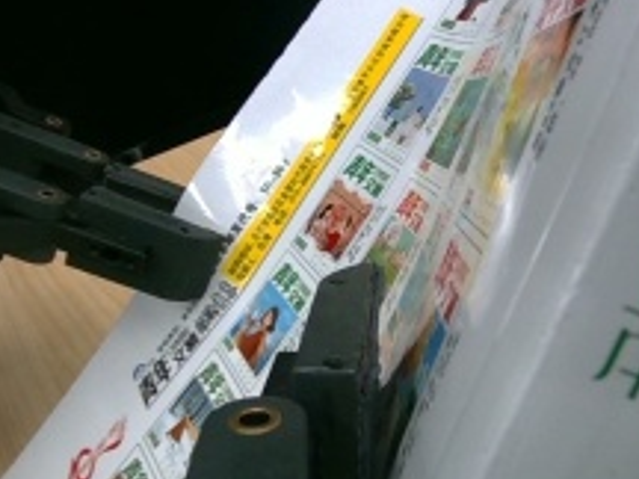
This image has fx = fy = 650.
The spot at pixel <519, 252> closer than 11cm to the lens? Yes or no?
Yes.
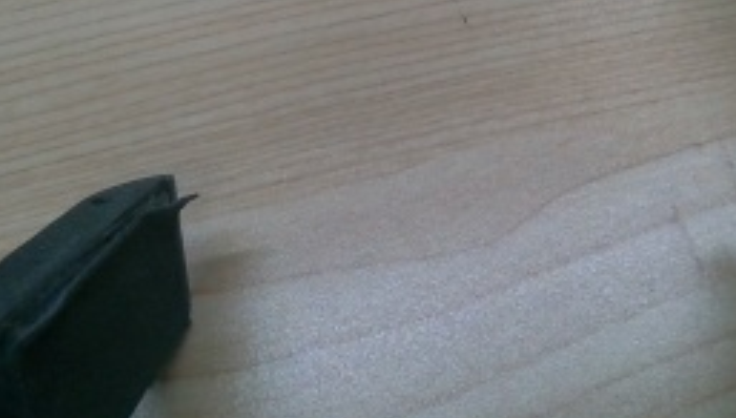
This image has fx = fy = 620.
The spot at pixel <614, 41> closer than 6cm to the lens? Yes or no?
No.
